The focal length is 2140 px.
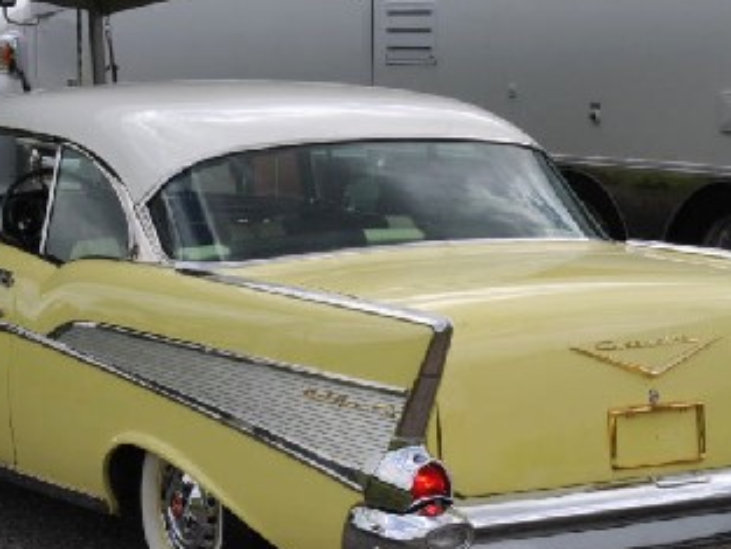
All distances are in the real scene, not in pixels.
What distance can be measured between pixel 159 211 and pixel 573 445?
1668 mm

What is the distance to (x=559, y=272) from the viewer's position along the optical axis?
19.5 ft

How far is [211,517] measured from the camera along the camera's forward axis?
5.87 meters

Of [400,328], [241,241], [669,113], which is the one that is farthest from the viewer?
[669,113]

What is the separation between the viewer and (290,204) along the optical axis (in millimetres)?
6489

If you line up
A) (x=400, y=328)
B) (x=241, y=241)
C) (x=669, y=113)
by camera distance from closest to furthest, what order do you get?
(x=400, y=328)
(x=241, y=241)
(x=669, y=113)

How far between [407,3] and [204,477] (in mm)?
7409

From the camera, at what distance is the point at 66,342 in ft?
20.7

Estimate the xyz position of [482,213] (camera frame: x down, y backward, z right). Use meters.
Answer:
(-0.19, -6.68, 0.36)

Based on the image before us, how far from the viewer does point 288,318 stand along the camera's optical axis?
5437 millimetres

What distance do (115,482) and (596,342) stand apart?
5.17ft

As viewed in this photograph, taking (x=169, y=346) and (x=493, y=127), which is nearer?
(x=169, y=346)

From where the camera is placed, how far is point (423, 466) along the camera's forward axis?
5090mm

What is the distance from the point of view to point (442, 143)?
6892 mm

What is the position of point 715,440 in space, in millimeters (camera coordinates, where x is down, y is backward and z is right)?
(429, -5565, 906)

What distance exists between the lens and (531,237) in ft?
21.9

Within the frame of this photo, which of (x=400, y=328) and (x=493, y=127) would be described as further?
(x=493, y=127)

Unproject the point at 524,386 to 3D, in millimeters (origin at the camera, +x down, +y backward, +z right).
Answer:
(278, -5316, 393)

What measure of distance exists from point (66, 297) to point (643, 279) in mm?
1732

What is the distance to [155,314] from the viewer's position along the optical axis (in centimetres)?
595

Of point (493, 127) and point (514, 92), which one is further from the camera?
point (514, 92)

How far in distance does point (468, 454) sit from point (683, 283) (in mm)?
897

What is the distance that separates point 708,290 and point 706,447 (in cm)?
44
